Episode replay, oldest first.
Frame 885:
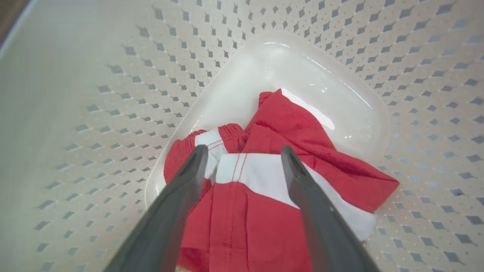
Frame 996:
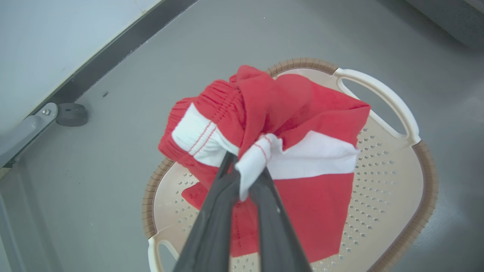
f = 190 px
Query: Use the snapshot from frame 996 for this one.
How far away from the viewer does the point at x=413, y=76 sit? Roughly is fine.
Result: 37 cm
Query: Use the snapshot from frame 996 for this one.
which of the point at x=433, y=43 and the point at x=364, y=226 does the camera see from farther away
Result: the point at x=433, y=43
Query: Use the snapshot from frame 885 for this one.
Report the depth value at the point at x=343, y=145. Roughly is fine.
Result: 21 cm
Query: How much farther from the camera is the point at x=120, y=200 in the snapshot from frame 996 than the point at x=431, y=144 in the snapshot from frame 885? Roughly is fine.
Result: 25 cm
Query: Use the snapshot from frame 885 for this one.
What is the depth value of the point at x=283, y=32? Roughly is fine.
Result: 18 cm
